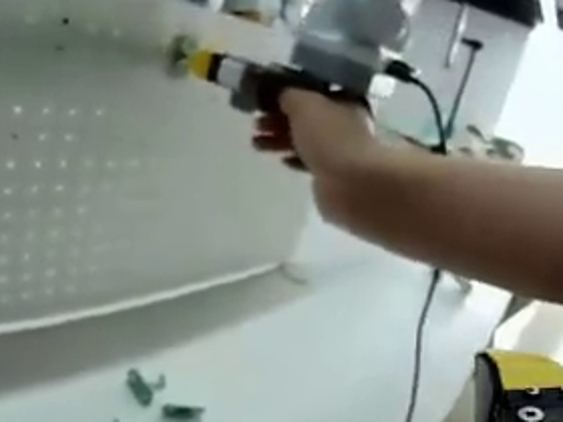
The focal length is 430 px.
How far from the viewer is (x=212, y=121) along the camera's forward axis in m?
0.459

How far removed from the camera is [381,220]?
0.249 m

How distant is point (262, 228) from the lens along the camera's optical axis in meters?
0.651

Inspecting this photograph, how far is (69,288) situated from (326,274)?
47.5cm

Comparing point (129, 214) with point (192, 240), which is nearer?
point (129, 214)

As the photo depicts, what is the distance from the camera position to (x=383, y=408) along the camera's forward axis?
0.508 m

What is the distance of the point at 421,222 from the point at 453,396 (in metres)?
0.464

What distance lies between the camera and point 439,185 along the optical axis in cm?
23.4

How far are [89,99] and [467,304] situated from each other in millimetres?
838

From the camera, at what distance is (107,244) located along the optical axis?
439mm

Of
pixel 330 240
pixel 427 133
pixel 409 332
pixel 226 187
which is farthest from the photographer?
pixel 427 133

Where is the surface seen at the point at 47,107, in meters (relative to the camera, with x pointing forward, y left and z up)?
(0.309, 0.194, 0.083)

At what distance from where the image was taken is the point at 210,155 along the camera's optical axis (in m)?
0.485

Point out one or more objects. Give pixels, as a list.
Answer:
- black cable (417, 352)

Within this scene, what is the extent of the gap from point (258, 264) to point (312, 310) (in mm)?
118

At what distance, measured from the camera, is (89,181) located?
38.1 centimetres

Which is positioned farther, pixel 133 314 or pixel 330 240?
pixel 330 240

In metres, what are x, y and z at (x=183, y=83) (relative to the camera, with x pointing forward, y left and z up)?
(0.403, 0.096, 0.126)
